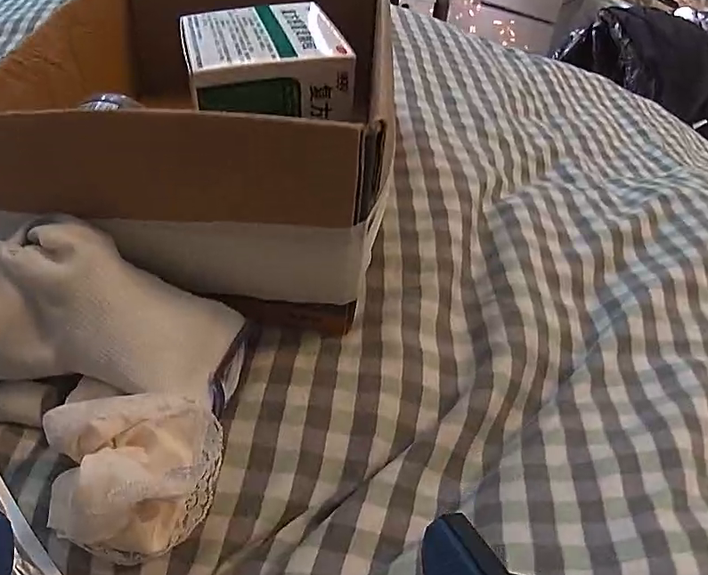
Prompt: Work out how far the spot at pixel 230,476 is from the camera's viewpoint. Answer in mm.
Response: 194

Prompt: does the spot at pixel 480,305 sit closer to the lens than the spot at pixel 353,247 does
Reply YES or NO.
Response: NO

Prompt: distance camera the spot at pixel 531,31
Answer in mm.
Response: 1750

